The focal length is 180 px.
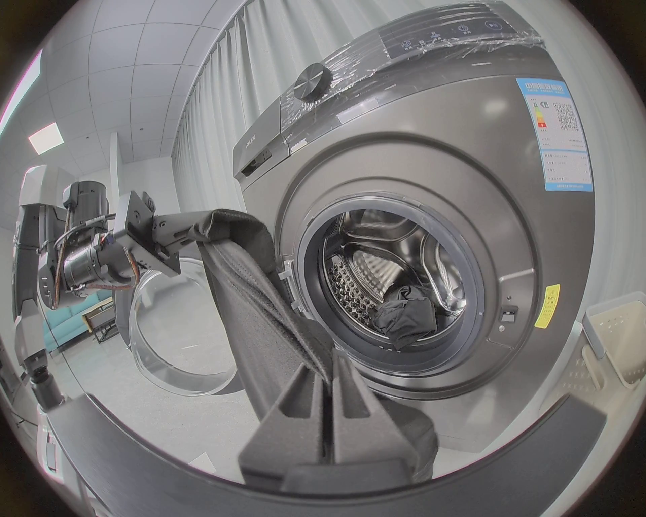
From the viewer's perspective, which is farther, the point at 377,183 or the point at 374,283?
the point at 374,283

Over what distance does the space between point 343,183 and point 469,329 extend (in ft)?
0.846

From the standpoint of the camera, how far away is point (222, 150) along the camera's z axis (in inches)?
51.56

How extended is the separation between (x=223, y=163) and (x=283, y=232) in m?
1.549

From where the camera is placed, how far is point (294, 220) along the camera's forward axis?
32.1 centimetres

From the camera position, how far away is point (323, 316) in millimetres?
377

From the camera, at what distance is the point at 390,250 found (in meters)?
0.513

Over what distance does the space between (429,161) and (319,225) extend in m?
0.180

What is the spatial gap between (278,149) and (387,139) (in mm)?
185

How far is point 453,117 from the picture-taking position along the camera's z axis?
11.5 cm

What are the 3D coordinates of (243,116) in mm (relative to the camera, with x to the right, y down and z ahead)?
(-587, -1032, 992)

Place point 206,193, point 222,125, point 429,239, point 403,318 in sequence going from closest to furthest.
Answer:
point 403,318 → point 429,239 → point 222,125 → point 206,193

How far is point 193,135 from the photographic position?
168.0 cm

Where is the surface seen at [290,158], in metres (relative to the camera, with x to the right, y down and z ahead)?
(-0.054, -0.162, 0.259)

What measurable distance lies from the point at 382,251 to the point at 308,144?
1.311 ft

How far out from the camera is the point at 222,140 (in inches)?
49.78

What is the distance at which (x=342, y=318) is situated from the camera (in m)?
0.407

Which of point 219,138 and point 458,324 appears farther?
point 219,138

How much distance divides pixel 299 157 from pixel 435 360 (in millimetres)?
384

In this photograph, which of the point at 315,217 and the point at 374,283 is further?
the point at 374,283

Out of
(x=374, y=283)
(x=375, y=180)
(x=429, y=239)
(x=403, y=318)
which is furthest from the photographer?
(x=374, y=283)

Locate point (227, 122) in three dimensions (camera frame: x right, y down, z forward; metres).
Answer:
(-0.826, -1.160, 1.144)

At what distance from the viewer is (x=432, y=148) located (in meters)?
0.143
